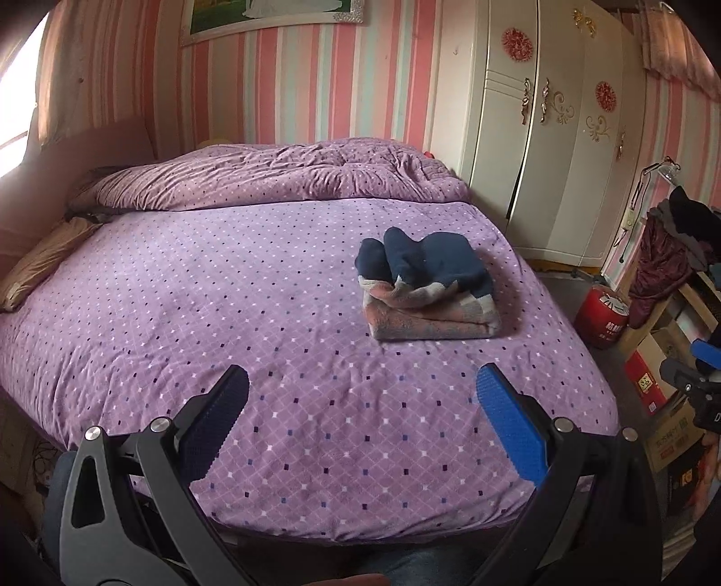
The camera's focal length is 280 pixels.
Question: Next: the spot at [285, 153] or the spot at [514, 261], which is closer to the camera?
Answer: the spot at [514, 261]

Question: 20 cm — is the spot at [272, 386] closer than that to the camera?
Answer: no

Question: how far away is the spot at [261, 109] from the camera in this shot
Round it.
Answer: 158 cm

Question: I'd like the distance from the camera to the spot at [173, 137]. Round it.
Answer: 159 cm

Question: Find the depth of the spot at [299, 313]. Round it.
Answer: 54 cm

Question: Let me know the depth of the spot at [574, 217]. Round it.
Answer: 145 cm

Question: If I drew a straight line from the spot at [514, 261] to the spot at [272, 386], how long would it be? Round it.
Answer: 72 cm

